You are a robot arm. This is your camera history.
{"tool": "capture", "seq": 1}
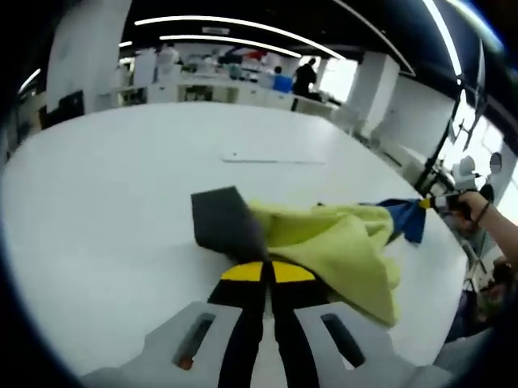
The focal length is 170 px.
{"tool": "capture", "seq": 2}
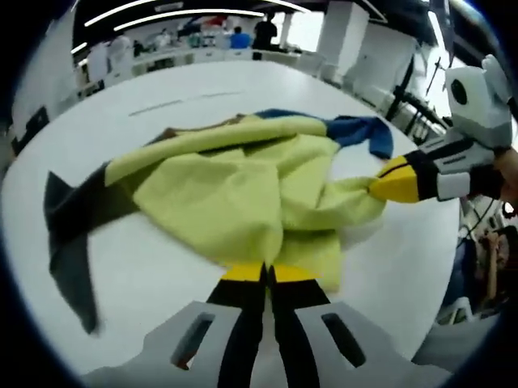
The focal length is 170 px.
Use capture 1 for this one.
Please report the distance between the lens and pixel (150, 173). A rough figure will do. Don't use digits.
Eleven inches.
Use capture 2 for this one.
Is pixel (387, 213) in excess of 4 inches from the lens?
Yes.
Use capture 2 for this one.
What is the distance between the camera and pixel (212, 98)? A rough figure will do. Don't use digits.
Thirteen inches.
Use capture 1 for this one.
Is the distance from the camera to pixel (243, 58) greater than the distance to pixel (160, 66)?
Yes.
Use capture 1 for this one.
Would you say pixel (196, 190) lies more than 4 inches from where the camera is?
Yes.
